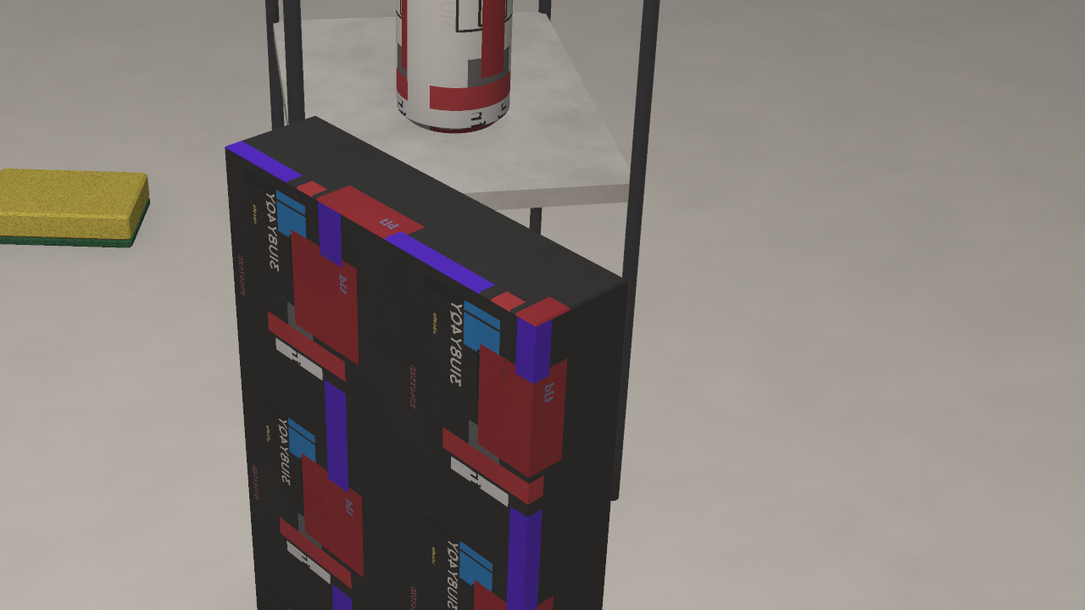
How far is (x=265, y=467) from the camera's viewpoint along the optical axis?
785 mm

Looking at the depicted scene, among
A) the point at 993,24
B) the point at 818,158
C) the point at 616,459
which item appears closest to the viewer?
the point at 616,459

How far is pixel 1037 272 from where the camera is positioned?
120.2 centimetres

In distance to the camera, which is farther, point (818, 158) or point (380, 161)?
point (818, 158)

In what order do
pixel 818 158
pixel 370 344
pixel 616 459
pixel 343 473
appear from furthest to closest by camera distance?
pixel 818 158 → pixel 616 459 → pixel 343 473 → pixel 370 344

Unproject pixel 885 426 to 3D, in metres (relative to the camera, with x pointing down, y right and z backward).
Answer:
(0.078, 0.219, -1.024)

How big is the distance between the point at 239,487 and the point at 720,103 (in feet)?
2.183

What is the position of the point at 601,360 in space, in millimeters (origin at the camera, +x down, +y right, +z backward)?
(22, 23, -631)

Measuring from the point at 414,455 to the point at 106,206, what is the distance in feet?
1.891

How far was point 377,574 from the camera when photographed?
74.2 cm

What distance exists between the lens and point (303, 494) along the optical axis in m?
0.767

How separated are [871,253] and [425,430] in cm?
63.0

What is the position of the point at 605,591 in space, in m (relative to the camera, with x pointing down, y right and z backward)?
(0.158, 0.035, -0.880)

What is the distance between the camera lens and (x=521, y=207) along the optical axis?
83.6cm

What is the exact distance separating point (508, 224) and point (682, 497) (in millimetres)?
347

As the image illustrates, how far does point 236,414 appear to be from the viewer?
39.64 inches

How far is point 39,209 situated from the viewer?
1167 millimetres

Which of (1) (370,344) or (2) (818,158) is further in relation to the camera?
(2) (818,158)

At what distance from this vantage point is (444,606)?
708mm

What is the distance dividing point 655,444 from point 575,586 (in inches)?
12.53

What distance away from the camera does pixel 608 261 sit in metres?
1.190

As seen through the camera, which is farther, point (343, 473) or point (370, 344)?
point (343, 473)

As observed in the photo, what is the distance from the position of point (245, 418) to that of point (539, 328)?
0.795 feet
